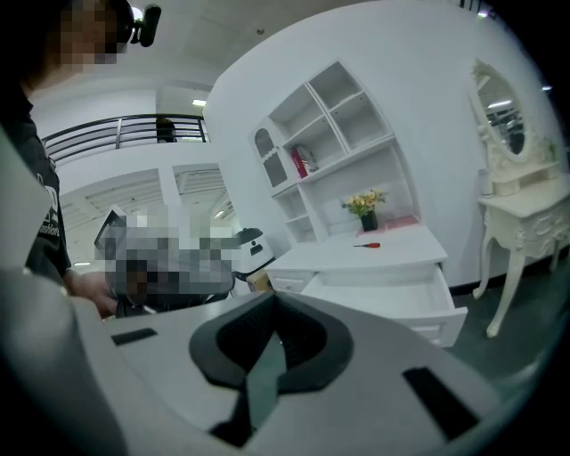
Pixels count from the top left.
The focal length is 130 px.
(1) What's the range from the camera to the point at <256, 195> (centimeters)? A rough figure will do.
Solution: It's 171 centimeters away.
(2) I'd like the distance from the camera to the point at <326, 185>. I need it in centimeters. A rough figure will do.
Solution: Around 110 centimeters.
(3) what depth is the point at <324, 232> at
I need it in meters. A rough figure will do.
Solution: 1.11 meters.
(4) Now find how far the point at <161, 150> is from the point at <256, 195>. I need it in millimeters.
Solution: 1697 millimeters
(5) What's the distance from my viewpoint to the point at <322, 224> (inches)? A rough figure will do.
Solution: I'd say 44 inches.
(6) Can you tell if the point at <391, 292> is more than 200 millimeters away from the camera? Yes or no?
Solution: yes
